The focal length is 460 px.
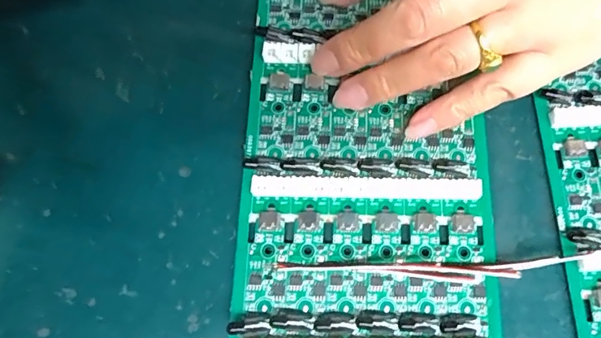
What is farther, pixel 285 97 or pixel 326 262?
pixel 285 97

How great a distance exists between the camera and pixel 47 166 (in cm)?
21.5

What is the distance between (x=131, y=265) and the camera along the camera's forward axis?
0.649ft

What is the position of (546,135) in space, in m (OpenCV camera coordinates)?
(0.112, -0.015, 0.194)

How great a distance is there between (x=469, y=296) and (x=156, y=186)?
139 mm

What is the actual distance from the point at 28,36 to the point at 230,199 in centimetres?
12.7

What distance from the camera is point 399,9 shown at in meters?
0.165

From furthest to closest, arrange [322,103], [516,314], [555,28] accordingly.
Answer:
1. [322,103]
2. [516,314]
3. [555,28]

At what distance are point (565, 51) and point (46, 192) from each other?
0.221 metres

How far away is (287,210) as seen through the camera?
19.6 cm

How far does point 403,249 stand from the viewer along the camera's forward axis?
18.6 centimetres

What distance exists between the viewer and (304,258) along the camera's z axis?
0.189m

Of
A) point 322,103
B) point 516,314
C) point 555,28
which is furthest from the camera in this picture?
point 322,103

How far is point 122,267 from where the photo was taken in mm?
198

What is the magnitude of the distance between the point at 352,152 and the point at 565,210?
0.095 m

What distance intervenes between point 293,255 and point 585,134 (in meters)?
0.140

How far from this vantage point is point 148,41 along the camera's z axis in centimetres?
22.7

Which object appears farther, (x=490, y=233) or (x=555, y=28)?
(x=490, y=233)

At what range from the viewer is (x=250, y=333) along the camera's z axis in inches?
7.09

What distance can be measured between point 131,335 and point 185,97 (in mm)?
102

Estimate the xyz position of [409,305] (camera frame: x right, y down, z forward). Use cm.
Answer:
(4.4, 5.4, 18.0)

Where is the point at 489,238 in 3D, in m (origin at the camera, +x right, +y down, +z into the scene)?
(0.080, 0.029, 0.185)

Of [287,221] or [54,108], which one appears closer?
[287,221]
